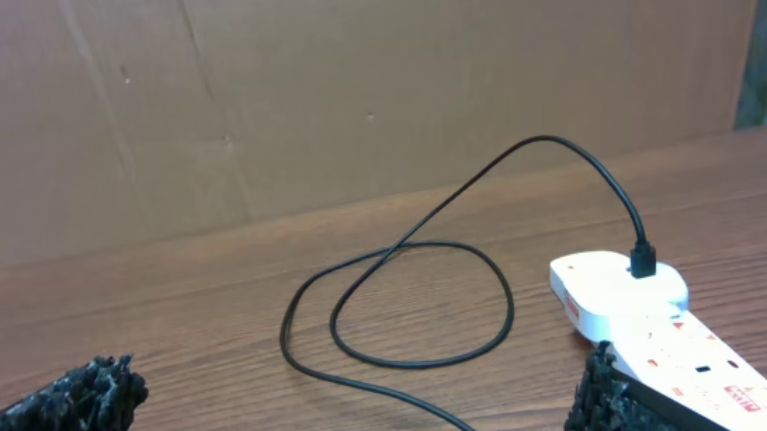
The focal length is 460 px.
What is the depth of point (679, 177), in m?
0.511
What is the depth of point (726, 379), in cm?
25.1
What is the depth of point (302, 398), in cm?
33.7
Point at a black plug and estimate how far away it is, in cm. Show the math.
Pixel: (645, 252)
Edge pixels: (643, 242), (643, 277)
Size in pixels = 277 - 242 = 35 px
Actual size ≈ 2.3 cm
Distance from the camera = focal length * actual size / size in pixels = 460 * 2.3 / 35 = 30.2 cm
